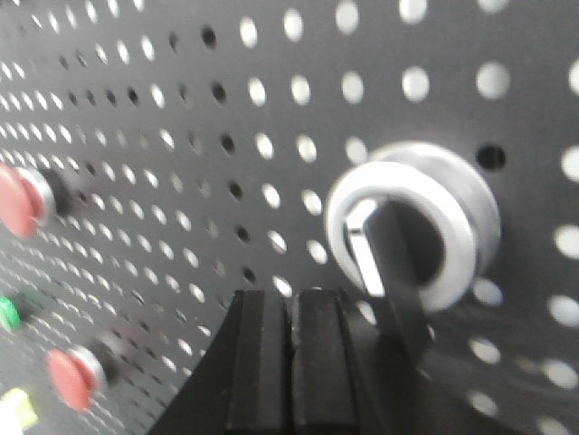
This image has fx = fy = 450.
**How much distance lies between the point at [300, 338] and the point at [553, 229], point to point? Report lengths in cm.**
~6.4 cm.

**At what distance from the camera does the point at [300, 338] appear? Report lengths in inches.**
~3.3 in.

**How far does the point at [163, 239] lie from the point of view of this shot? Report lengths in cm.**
~19.7 cm.

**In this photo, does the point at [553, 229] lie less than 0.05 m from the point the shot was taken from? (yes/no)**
No.

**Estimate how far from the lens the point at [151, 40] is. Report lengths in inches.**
~6.3 in.

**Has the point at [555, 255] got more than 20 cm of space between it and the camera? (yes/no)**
No.

